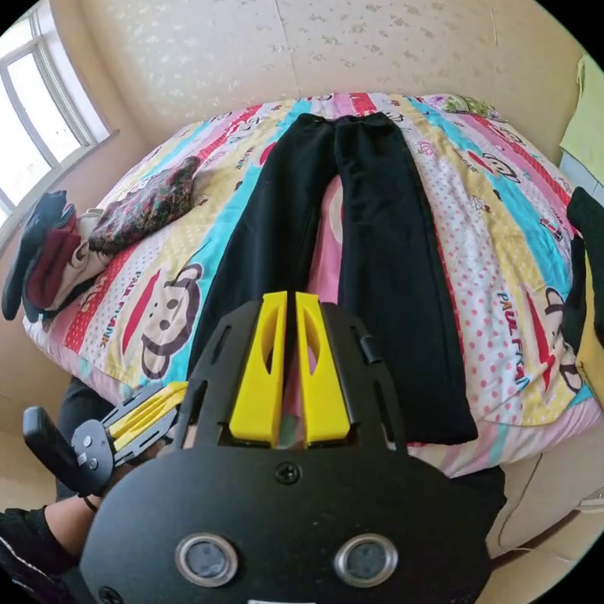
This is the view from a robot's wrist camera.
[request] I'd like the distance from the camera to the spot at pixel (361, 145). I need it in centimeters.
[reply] 49
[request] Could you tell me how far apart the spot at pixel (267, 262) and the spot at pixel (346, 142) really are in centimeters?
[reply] 45
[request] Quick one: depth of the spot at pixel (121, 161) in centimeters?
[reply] 112
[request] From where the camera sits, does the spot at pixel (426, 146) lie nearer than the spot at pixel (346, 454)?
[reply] no
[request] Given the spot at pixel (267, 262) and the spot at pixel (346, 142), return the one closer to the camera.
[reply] spot at pixel (267, 262)
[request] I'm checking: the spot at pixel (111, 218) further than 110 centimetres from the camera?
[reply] no
